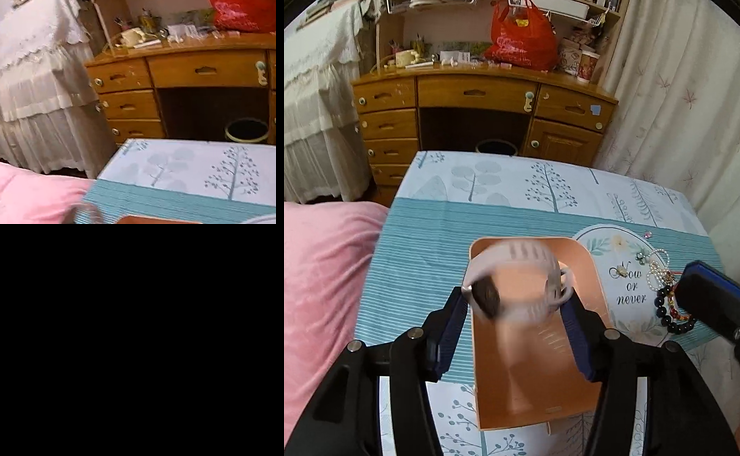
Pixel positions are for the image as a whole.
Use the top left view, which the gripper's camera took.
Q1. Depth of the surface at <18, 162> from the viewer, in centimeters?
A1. 181.7cm.

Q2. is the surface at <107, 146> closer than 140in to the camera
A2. Yes.

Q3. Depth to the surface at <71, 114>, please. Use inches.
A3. 50.7in.

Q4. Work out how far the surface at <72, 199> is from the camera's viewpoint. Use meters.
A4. 0.597m.

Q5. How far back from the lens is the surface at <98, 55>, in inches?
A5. 50.7in.

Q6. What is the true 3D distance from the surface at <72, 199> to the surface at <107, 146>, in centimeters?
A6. 86.2cm.

